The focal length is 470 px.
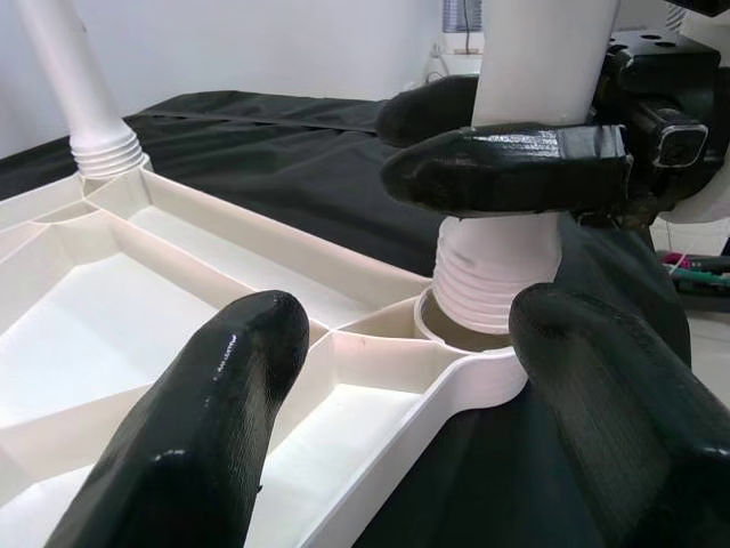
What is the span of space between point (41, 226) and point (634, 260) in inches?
14.28

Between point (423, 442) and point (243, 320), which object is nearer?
point (243, 320)

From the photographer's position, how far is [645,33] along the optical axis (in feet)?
0.48

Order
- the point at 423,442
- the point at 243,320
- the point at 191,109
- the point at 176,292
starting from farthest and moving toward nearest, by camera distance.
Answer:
the point at 191,109 → the point at 176,292 → the point at 423,442 → the point at 243,320

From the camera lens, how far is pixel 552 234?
174mm

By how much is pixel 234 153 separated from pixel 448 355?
1.181ft

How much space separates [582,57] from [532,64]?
1.4 cm

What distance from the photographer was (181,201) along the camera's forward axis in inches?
12.98

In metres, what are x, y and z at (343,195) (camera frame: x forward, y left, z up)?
(0.370, 0.022, 0.055)

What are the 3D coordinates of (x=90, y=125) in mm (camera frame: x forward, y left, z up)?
(319, 194, 96)

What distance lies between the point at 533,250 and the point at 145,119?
56.4cm

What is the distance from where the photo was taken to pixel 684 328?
0.786 ft

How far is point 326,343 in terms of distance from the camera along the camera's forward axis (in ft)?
0.64

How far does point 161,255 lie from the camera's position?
0.27 m

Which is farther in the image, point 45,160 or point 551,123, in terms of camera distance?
point 45,160

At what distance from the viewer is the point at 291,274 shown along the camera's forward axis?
0.28 m

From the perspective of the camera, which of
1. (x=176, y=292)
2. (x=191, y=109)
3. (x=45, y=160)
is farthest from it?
(x=191, y=109)

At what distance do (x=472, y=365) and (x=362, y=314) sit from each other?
8.2 centimetres

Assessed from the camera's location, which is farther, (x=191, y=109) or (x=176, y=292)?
(x=191, y=109)

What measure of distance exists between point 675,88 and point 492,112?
0.167 ft

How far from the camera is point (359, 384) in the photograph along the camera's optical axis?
0.20 meters

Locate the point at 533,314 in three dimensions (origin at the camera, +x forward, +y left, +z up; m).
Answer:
(0.090, -0.032, -0.010)

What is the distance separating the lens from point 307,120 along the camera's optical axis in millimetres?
540
